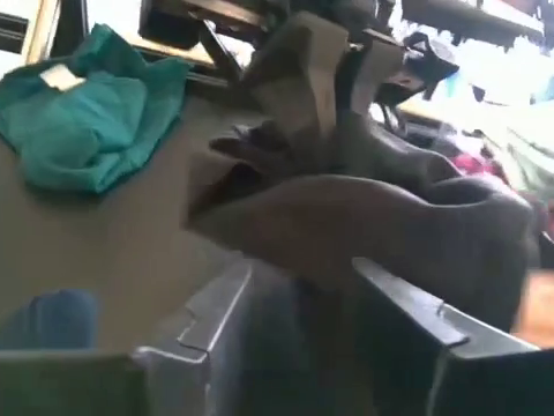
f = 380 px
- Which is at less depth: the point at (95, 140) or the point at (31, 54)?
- the point at (95, 140)
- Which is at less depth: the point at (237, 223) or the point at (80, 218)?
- the point at (237, 223)
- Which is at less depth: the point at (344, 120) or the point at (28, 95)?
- the point at (344, 120)
